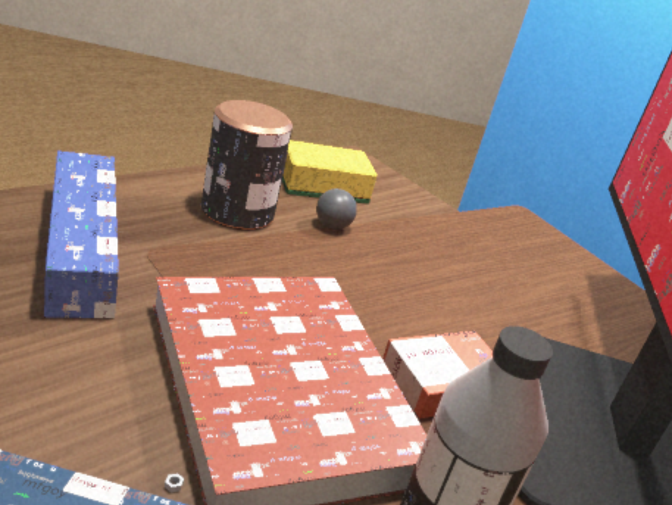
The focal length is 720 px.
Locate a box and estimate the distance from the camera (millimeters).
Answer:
[433, 365], 567 millimeters

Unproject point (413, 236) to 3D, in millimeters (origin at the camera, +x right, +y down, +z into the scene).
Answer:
(90, -18, 814)

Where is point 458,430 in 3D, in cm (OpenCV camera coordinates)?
(6.6, 9.6, 38.0)

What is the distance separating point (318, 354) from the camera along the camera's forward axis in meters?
0.546

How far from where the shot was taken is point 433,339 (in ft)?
1.965

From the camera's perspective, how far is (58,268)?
1.787ft

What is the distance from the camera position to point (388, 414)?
503 millimetres

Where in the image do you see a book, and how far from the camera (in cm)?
(283,395), 49.8 cm

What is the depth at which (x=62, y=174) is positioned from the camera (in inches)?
26.17

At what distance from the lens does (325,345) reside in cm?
55.7

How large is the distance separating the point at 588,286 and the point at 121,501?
61.2 cm

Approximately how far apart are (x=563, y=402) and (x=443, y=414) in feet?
0.785

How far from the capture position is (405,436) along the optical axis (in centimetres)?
48.7

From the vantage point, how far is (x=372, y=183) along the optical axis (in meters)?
0.846
